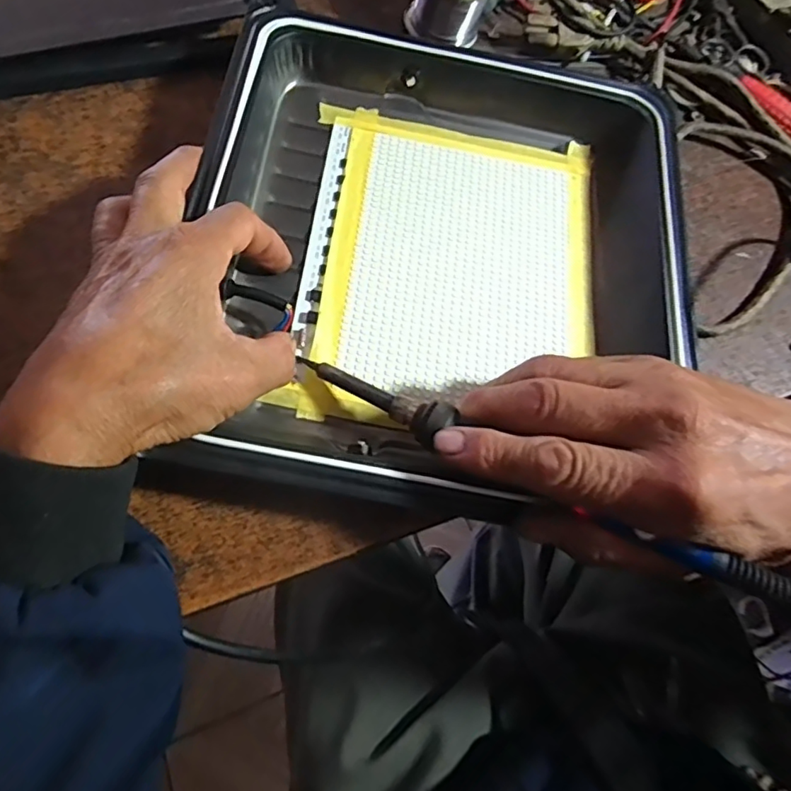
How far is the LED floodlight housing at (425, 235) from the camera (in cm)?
30.0
